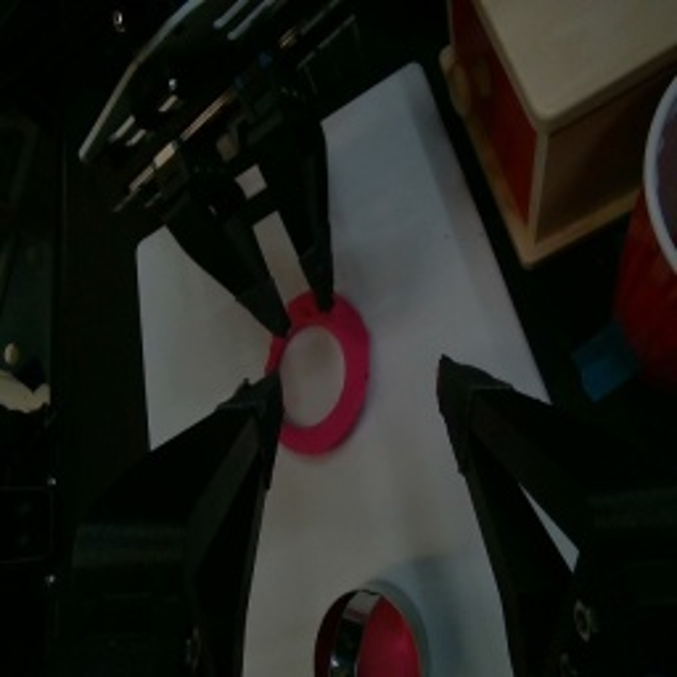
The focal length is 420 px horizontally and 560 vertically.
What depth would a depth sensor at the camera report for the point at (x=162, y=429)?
Around 13.0 in.
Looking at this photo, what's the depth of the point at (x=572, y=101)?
That's 6.6 in.
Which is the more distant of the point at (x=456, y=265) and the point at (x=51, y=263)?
the point at (x=51, y=263)
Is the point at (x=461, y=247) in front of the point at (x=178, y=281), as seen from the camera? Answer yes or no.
yes
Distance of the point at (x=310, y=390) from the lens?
The depth is 11.3 in.
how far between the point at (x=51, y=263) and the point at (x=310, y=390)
Approximately 13.3 in.
